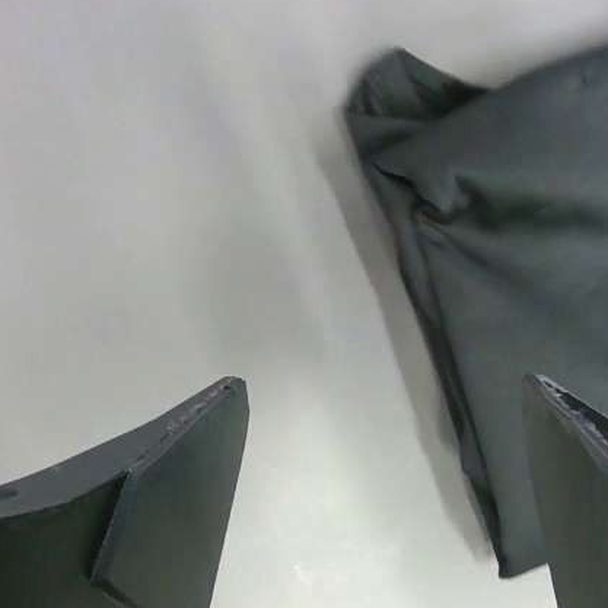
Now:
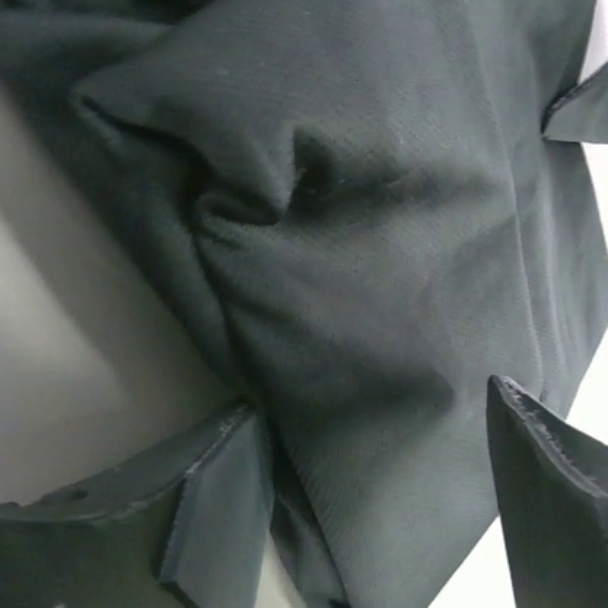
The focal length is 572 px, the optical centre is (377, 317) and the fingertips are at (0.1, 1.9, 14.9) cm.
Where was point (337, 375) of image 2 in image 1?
[507, 336]
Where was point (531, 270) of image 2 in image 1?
out of view
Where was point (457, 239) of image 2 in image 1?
out of view
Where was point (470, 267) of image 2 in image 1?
out of view
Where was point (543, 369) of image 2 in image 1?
out of view
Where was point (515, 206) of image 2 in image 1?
out of view
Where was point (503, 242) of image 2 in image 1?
out of view
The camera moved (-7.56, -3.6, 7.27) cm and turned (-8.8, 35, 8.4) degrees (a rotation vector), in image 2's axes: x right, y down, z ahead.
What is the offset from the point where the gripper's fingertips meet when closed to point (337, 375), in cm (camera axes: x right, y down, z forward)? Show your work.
In image 1: (507, 336)
Lens distortion: small
Without the rotation = (507, 336) rotated by (8.8, -35, -8.4) degrees = (138, 251)
Shift in x = 138 - 337 = -199 px
Pixels from centre = 138 - 377 = -239 px
Depth = (focal length * move right - pixels from centre * move ahead) / shift = (572 * (-7.56) - (-239) * 7.27) / (-199) = (-4324.32 - (-1737.53)) / (-199) = -2586.79 / (-199) = 13.0 cm
Right of the camera = (x - centre x) * depth / focal length = (337 - 377) * 13.0 / 572 = -0.9 cm
Down from the camera = (y - centre y) * depth / focal length = (375 - 317) * 13.0 / 572 = 1.3 cm
Offset = (right, down, depth) - fingertips = (-0.9, 1.3, 13.0) - (0.1, 1.9, 14.9) = (-1.0, -0.6, -1.9) cm
If I closed now, would that point be between the fingertips? no
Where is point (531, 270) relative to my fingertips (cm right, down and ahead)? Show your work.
In image 1: out of view, so can't triangulate
Depth by eye: about 21.3 cm
Right of the camera = (x - centre x) * depth / focal length = (531 - 377) * 21.3 / 572 = 5.7 cm
Down from the camera = (y - centre y) * depth / focal length = (270 - 317) * 21.3 / 572 = -1.8 cm
Offset = (right, down, depth) - fingertips = (5.7, -1.8, 21.3) - (0.1, 1.9, 14.9) = (5.6, -3.7, 6.4) cm
If I closed now, would that point be between the fingertips? no
